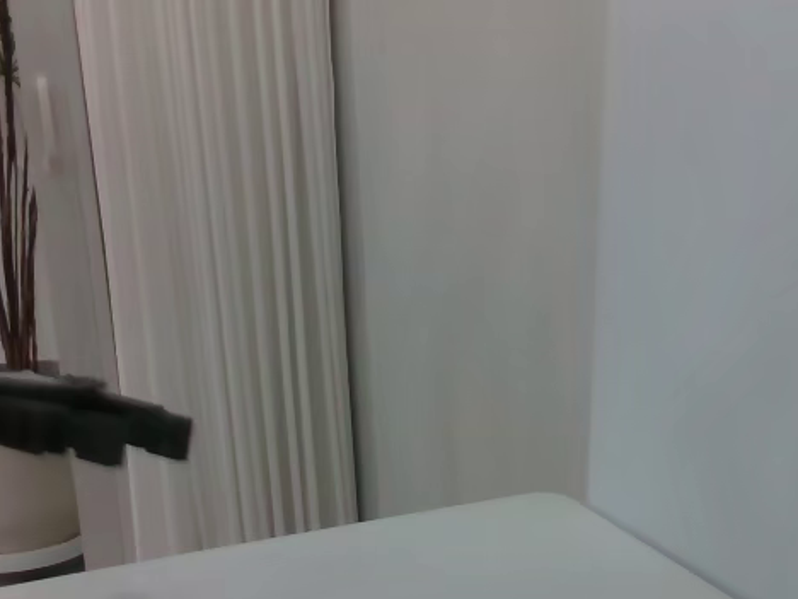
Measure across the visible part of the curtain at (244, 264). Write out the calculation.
Actual span ≈ 39.6 cm
Endpoints: (109, 279), (340, 254)
Span in the image = sqrt((340 - 109)^2 + (279 - 254)^2) = 232 px
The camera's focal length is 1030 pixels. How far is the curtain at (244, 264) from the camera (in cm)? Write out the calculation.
Distance = focal length * actual span / span in the image = 1030 * 39.6 / 232 = 175.8 cm
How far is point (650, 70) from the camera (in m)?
0.760
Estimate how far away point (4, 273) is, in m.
2.162
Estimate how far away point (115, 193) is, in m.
1.619
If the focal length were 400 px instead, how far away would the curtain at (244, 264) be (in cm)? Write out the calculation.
Distance = focal length * actual span / span in the image = 400 * 39.6 / 232 = 68.3 cm
